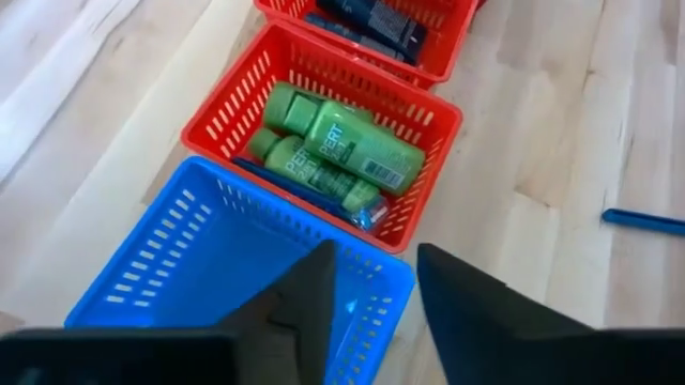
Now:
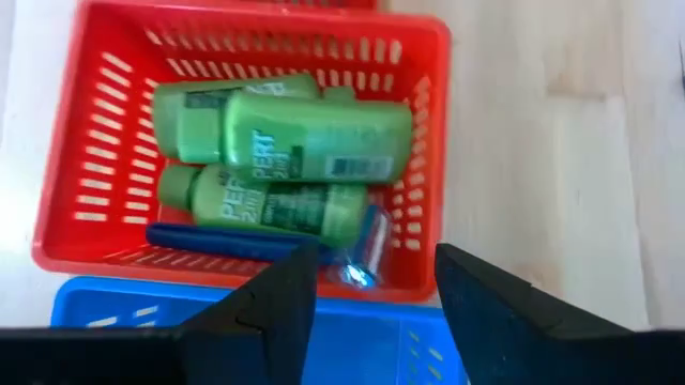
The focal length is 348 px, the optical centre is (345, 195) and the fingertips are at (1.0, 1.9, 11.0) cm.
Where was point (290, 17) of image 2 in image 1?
[377, 74]
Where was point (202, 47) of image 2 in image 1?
[316, 71]
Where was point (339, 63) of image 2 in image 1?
[392, 113]
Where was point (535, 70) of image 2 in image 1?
[511, 170]
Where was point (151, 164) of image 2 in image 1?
[249, 123]
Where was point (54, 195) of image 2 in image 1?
[204, 113]
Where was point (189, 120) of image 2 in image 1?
[300, 103]
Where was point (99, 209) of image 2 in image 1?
[216, 131]
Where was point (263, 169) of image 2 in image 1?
[327, 148]
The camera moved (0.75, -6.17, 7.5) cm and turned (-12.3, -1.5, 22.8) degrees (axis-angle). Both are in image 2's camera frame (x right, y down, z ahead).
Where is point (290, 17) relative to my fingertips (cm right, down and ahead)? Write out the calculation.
Same point in image 1: (377, 74)
Lens distortion: small
Corrected for the turn = (377, 74) rotated by (12.3, 1.5, -22.8) degrees = (319, -22)
Parallax in y = -22 − 17 = -39 px
Pixels from centre = -22 − 195 = -217 px
Depth = (focal length × move down − pixels from centre × move ahead) / parallax = (348 × (-6.17) − (-217) × 7.5) / (-39) = (-2147.16 − (-1627.5)) / (-39) = -519.66 / (-39) = 13.3 cm
Right of the camera = (x − centre x) × depth / focal length = (290 − 345) × 13.3 / 348 = -2.1 cm
Down from the camera = (y − centre y) × depth / focal length = (17 − 195) × 13.3 / 348 = -6.8 cm
From the fingertips = (right, down, depth) − fingertips = (-2.1, -6.8, 13.3) − (1.0, 1.9, 11.0) = (-3.1, -8.7, 2.3) cm
Is that point where the fingertips would close? no
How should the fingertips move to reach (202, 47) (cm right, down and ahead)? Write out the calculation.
Same point in image 1: (316, 71)
Lens distortion: small
Corrected for the turn = (316, 71) rotated by (12.3, 1.5, -22.8) degrees = (257, 3)
Parallax in x = 257 − 202 = 55 px
Pixels from centre = 257 − 345 = -88 px
Depth = (focal length × move right − pixels from centre × move ahead) / parallax = (348 × 0.75 − (-88) × 7.5) / 55 = (261 − (-660)) / 55 = 921 / 55 = 16.7 cm
Right of the camera = (x − centre x) × depth / focal length = (202 − 345) × 16.7 / 348 = -6.9 cm
Down from the camera = (y − centre y) × depth / focal length = (47 − 195) × 16.7 / 348 = -7.1 cm
From the fingertips = (right, down, depth) − fingertips = (-6.9, -7.1, 16.7) − (1.0, 1.9, 11.0) = (-7.9, -9.0, 5.7) cm
Is that point where the fingertips would close? no
